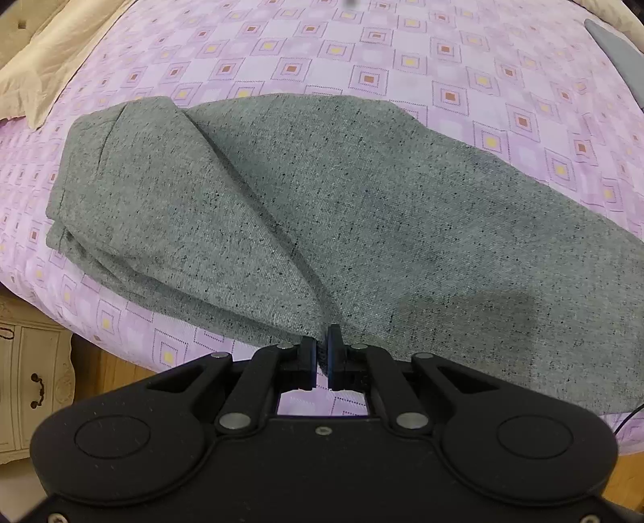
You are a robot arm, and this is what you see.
Depth reading at the grey speckled woven pants at pixel x=281, y=209?
19.6 centimetres

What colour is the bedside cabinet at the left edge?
The cabinet is cream.

Of the point at x=356, y=192 and the point at x=516, y=100, is the latter farther from the camera? Answer yes or no.
yes

The point at x=355, y=21 and the point at x=518, y=205: which of them is farther from the lens?
the point at x=355, y=21

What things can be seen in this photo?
Folded speckled fabric, patterned bedsheet, bedside cabinet, pillow, wooden floor, black gripper

What's the depth to the point at x=101, y=66?
32.8 centimetres

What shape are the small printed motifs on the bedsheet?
They are squares, many of them nested inside one another.

